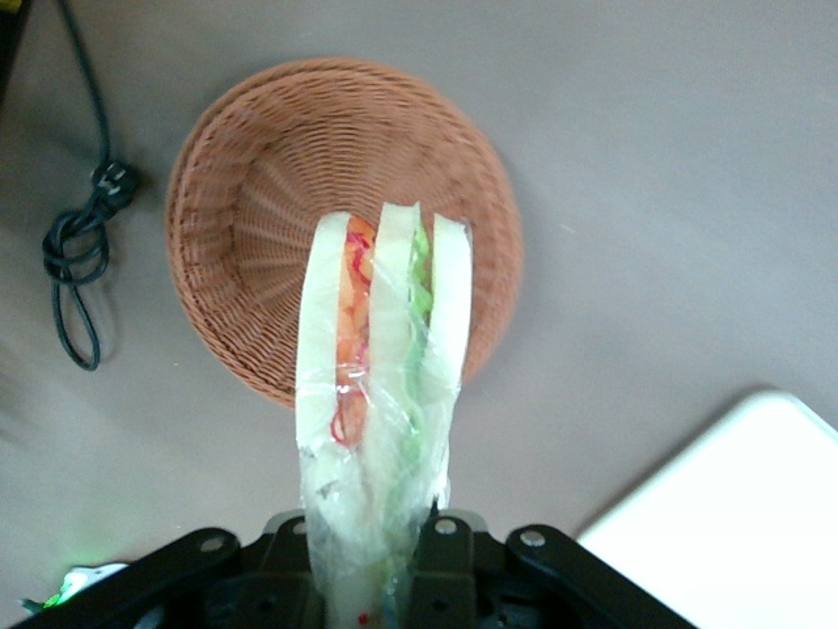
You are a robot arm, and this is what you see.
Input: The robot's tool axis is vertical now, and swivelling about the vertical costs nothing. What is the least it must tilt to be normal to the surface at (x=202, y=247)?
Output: 59°
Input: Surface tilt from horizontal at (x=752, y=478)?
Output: 1°
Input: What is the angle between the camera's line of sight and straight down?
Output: 19°
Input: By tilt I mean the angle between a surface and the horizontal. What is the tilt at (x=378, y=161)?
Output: 2°
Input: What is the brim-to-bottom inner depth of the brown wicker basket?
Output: 0.043 m
